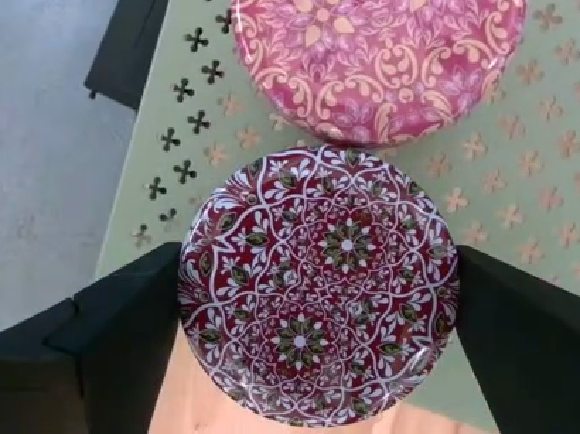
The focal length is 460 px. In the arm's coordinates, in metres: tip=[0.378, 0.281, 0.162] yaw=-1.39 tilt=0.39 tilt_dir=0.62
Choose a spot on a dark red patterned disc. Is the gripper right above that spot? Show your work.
Dark red patterned disc: pixel (319, 284)
Where the gripper would land: (314, 264)
Offset right in the picture ≈ 0.003 m
Offset up in the picture ≈ -0.001 m
Picture right, in the arm's axes = (cos(yaw), sin(yaw)) = (cos(-1.39), sin(-1.39)) = (0.180, -0.984)
Picture up, in the arm's axes = (-sin(yaw), cos(yaw)) = (0.984, 0.180)
Move = offset right * picture right + offset up * picture up = 0.003 * (0.180, -0.984) + (-0.001) * (0.984, 0.180) = (0.000, -0.003) m
Goal = tip + move = (0.378, 0.281) + (0.000, -0.003) = (0.378, 0.278) m
Length of the move = sqrt(0.000^2 + (-0.003)^2) = 0.003 m
Lined up (within 0.02 m)? 0.003 < 0.02, so yes
